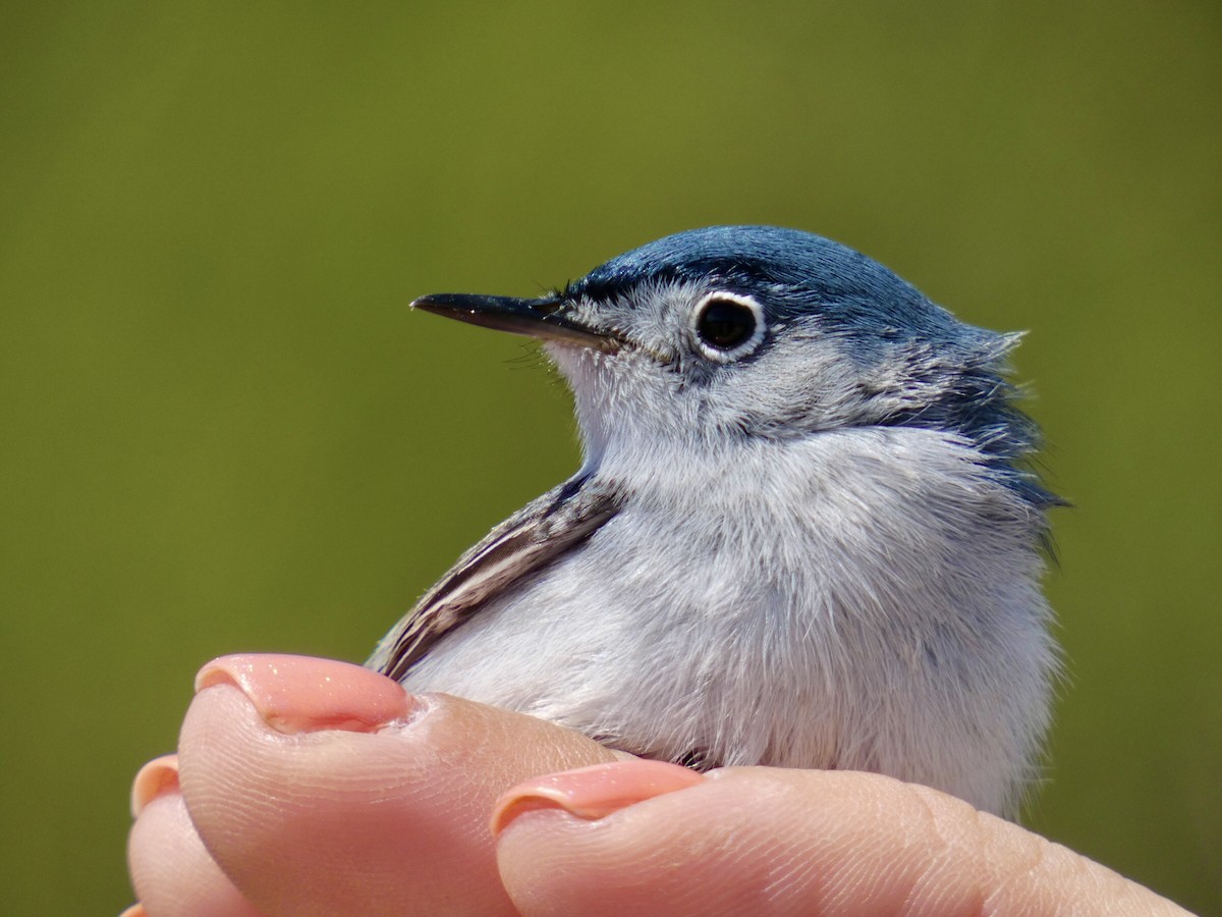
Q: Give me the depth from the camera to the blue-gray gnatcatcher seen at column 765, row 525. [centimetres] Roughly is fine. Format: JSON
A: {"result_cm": 8}
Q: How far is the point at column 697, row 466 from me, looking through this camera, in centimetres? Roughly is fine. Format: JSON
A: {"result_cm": 8}
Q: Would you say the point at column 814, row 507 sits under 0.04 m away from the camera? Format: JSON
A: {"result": false}
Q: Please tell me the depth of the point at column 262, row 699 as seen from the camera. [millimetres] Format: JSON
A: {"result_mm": 75}
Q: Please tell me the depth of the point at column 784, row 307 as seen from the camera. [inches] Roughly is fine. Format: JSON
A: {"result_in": 3}
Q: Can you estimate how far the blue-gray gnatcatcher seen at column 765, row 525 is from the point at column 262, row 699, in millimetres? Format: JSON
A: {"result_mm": 26}
